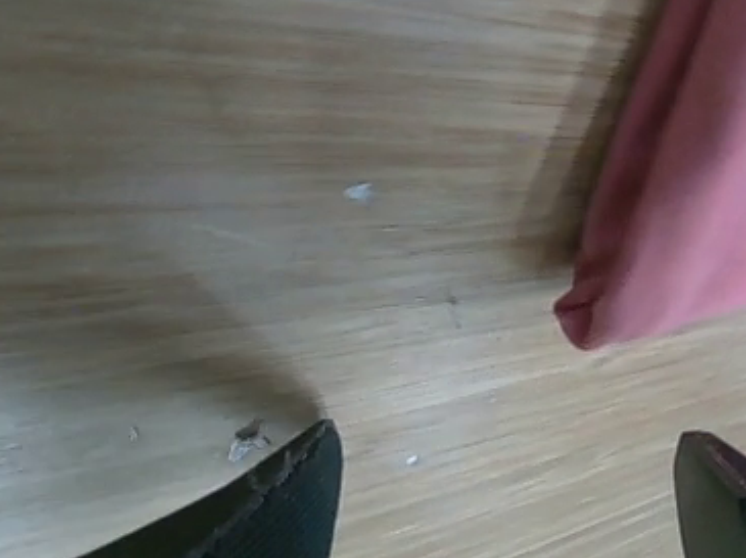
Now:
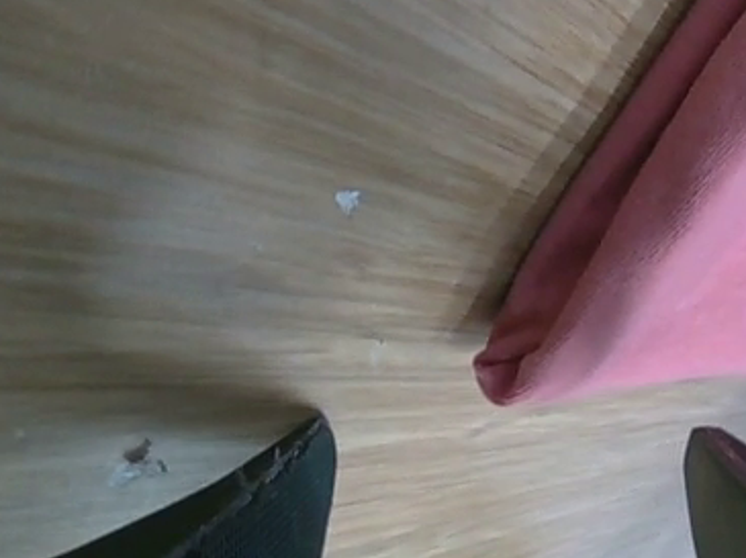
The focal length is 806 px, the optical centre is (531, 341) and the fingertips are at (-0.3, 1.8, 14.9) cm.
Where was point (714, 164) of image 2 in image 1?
[744, 78]
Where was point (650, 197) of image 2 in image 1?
[688, 124]
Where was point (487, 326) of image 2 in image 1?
[569, 268]
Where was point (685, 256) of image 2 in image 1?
out of view
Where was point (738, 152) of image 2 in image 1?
out of view
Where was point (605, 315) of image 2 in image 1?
[665, 253]
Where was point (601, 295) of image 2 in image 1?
[654, 234]
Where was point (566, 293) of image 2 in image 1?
[621, 237]
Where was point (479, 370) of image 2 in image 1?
[560, 316]
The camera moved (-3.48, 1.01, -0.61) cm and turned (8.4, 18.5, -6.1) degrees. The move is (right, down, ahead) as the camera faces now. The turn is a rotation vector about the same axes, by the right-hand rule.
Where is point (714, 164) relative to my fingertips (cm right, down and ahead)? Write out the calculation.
Same point in image 1: (744, 78)
Lens distortion: small
Without the rotation = (744, 78) rotated by (-8.4, -18.5, 6.1) degrees = (495, 220)
Shift in x = 495 - 714 = -219 px
Pixels from centre = 495 - 531 = -36 px
Depth = (focal length * move right - pixels from centre * move ahead) / shift = (806 * (-3.48) - (-36) * (-0.61)) / (-219) = (-2804.88 - 21.96) / (-219) = -2826.84 / (-219) = 12.9 cm
Right of the camera = (x - centre x) * depth / focal length = (714 - 531) * 12.9 / 806 = 2.9 cm
Down from the camera = (y - centre y) * depth / focal length = (164 - 341) * 12.9 / 806 = -2.8 cm
From the fingertips = (right, down, depth) - fingertips = (2.9, -2.8, 12.9) - (-0.3, 1.8, 14.9) = (3.2, -4.6, -2.0) cm
Between the fingers? no
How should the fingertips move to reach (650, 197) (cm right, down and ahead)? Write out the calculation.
Same point in image 1: (688, 124)
Lens distortion: small
Without the rotation = (688, 124) rotated by (-8.4, -18.5, 6.1) degrees = (440, 253)
Shift in x = 440 - 650 = -210 px
Pixels from centre = 440 - 531 = -91 px
Depth = (focal length * move right - pixels from centre * move ahead) / shift = (806 * (-3.48) - (-91) * (-0.61)) / (-210) = (-2804.88 - 55.51) / (-210) = -2860.39 / (-210) = 13.6 cm
Right of the camera = (x - centre x) * depth / focal length = (650 - 531) * 13.6 / 806 = 2.0 cm
Down from the camera = (y - centre y) * depth / focal length = (197 - 341) * 13.6 / 806 = -2.4 cm
From the fingertips = (right, down, depth) - fingertips = (2.0, -2.4, 13.6) - (-0.3, 1.8, 14.9) = (2.3, -4.2, -1.3) cm
Between the fingers? no
